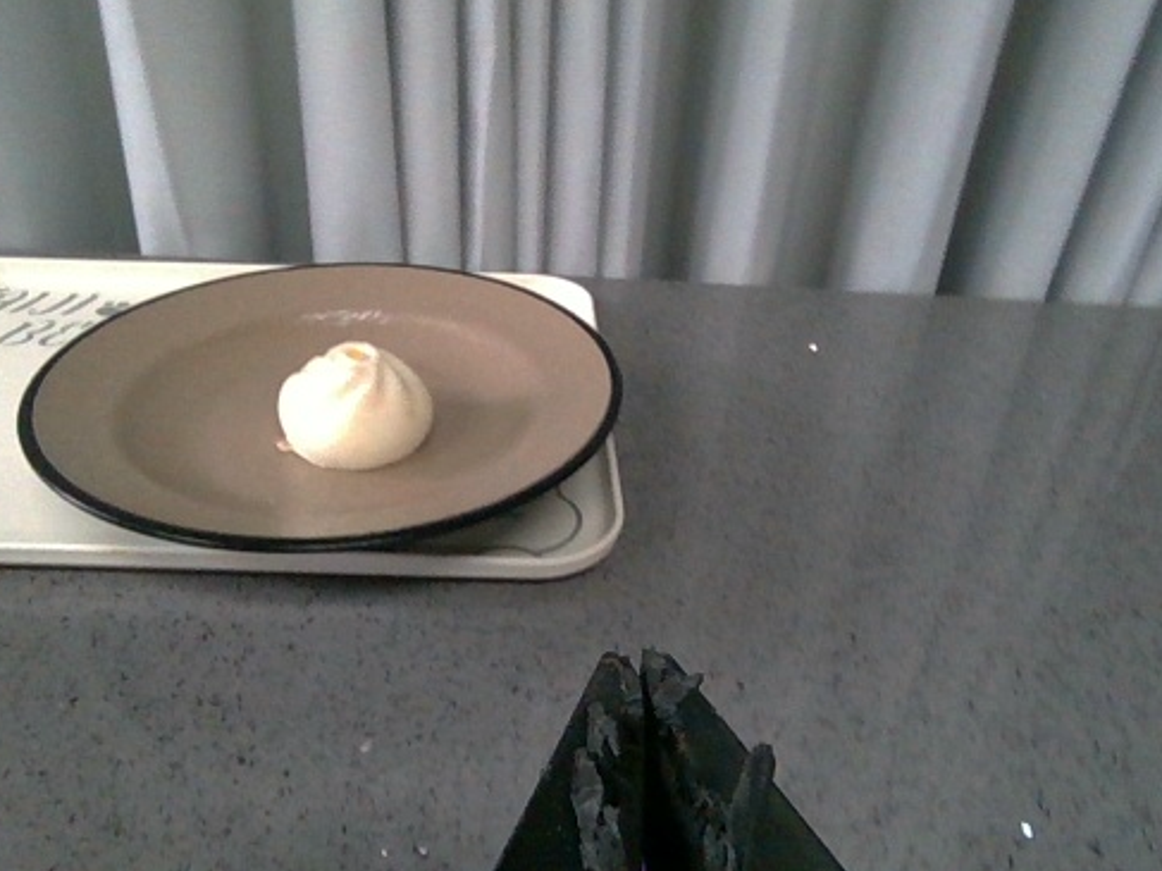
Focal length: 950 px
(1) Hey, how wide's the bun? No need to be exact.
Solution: 55 millimeters
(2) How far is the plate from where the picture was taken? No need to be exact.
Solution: 380 millimeters
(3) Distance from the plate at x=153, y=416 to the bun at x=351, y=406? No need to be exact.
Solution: 89 millimeters
